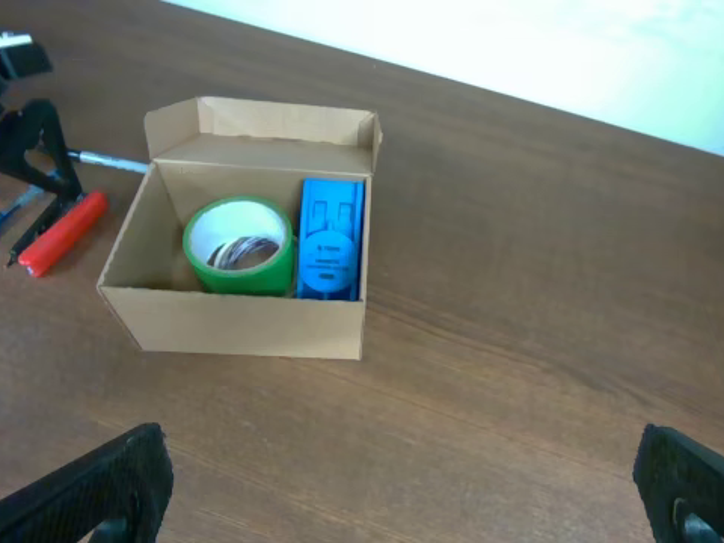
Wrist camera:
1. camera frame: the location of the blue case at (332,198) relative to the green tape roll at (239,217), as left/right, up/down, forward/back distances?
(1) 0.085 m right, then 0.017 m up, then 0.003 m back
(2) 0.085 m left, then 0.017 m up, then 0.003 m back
1
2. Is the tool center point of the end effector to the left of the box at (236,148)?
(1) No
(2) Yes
1
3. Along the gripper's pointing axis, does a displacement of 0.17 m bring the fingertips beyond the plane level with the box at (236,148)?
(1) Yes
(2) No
2
